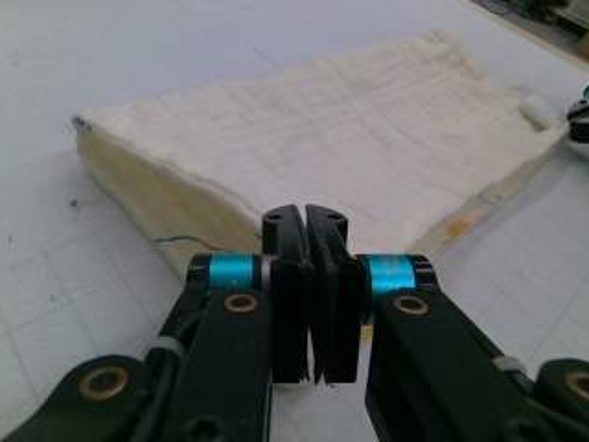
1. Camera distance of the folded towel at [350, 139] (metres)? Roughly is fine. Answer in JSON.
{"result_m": 0.24}
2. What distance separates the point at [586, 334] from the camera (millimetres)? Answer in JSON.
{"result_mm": 191}
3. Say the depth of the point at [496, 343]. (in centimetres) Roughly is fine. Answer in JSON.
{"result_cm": 17}
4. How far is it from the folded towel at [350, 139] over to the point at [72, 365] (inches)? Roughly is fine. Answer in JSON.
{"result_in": 7}
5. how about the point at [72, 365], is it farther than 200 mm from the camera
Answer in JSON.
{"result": false}
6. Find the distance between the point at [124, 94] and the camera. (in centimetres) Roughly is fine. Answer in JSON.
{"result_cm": 21}
